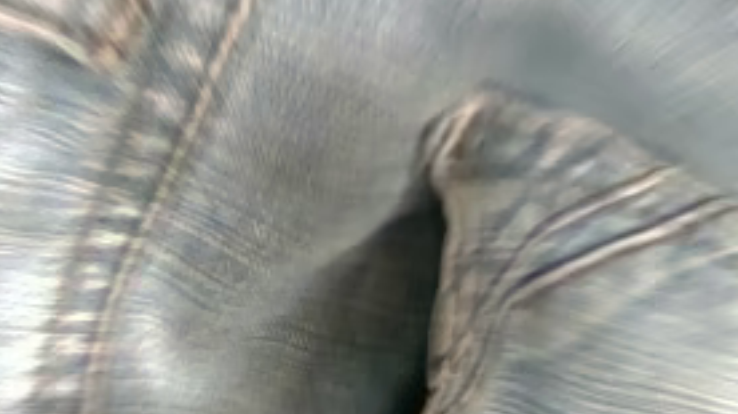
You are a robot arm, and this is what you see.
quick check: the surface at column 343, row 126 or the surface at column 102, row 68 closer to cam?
the surface at column 102, row 68
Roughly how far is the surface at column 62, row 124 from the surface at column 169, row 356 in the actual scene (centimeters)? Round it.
5 cm
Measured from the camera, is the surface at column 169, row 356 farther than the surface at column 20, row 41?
yes
